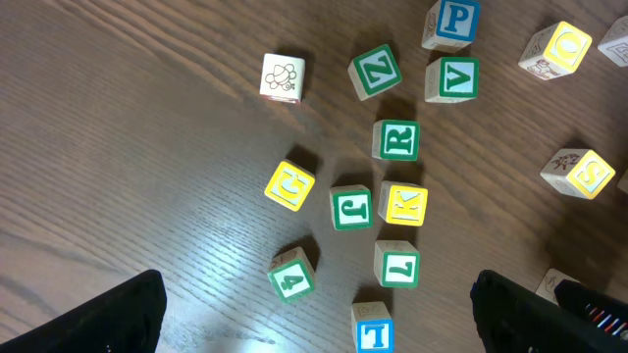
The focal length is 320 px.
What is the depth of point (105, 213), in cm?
27.3
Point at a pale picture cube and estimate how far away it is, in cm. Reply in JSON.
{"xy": [285, 68], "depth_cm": 23.6}
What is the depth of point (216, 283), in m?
0.282
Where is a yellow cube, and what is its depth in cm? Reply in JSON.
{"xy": [290, 184], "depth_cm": 24.5}
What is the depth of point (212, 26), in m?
0.261
